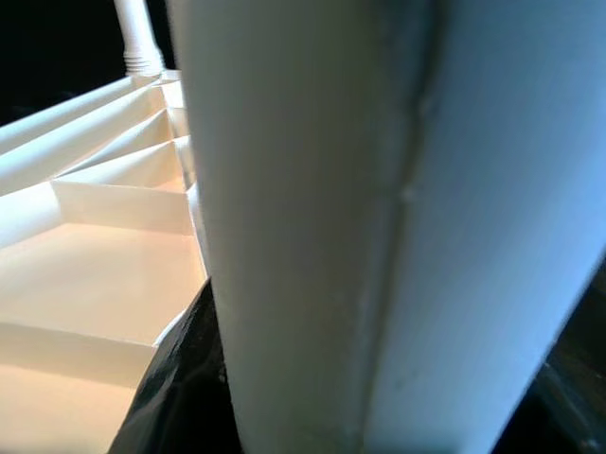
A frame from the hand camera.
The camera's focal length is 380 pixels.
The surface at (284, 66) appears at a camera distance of 0.042 metres.
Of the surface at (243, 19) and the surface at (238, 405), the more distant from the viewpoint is the surface at (238, 405).
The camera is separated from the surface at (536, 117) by 0.040 metres.
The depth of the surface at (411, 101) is 0.039 metres.
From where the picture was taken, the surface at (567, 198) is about 0.044 metres away.
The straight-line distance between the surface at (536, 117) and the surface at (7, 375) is 0.200 metres.
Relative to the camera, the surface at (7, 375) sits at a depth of 0.155 metres.
